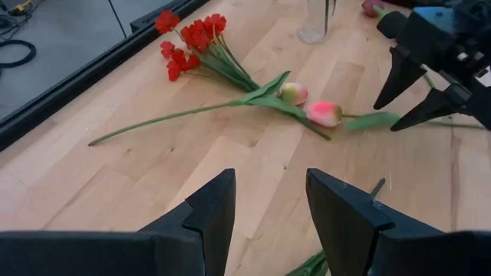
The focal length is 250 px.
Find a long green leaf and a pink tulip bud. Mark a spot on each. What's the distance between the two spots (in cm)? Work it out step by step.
Long green leaf: at (379, 119), depth ≈ 35.0 cm
Pink tulip bud: at (324, 111), depth ≈ 32.2 cm
Offset across the image ≈ 8.7 cm
Depth offset = 35.0 - 32.2 = 2.8 cm
Total distance = sqrt(offset across the image^2 + depth offset^2) = sqrt(8.7^2 + 2.8^2) = 9.1 cm
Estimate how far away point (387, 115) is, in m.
0.356
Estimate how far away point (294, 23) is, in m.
0.500
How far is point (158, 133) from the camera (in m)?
0.317
